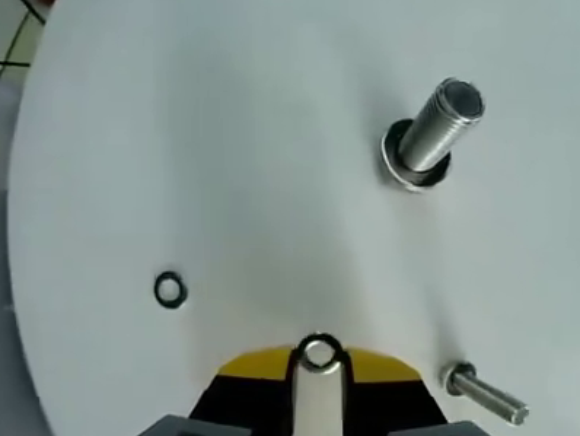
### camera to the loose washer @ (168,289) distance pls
approximately 14.4 cm

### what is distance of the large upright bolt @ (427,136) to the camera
approximately 10.6 cm

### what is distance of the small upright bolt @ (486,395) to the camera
approximately 9.5 cm

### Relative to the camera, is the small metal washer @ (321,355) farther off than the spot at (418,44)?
no

